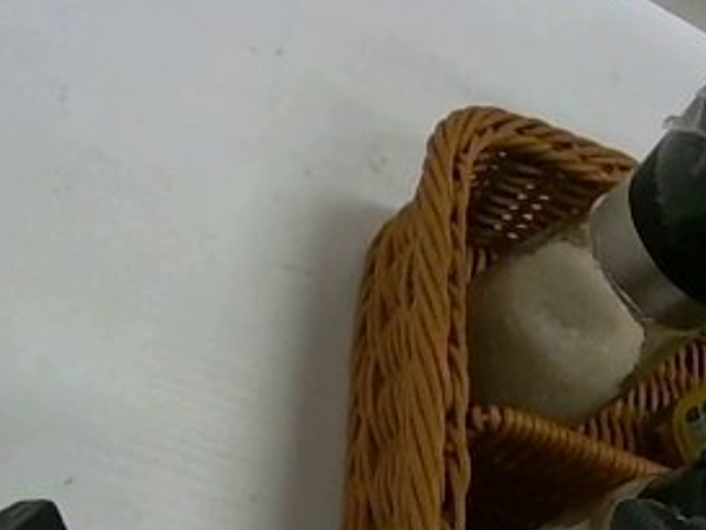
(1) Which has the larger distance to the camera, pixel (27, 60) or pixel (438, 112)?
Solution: pixel (438, 112)
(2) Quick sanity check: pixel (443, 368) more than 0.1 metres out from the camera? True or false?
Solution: true
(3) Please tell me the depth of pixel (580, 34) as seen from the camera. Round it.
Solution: 0.53 metres
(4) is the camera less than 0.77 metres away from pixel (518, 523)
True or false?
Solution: true
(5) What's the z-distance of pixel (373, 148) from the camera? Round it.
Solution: 0.40 metres
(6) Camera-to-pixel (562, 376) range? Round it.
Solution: 0.32 metres
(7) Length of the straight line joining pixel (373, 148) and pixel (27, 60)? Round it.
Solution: 0.13 metres
